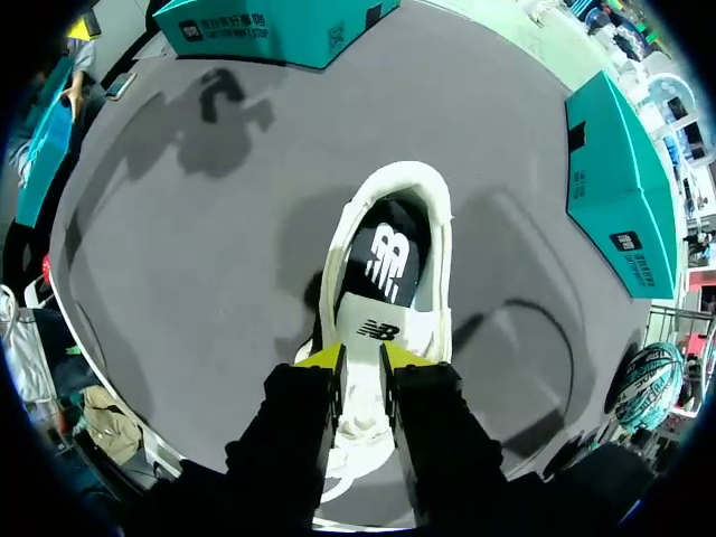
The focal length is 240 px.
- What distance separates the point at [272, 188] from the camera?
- 22.8 cm
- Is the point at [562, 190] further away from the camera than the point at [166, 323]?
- Yes
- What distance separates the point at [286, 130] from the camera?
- 23.3 cm
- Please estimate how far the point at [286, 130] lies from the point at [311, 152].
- 4.5 cm
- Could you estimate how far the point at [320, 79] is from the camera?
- 24.1 cm
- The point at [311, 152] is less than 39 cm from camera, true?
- Yes
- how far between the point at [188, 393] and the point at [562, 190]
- 59.2 cm
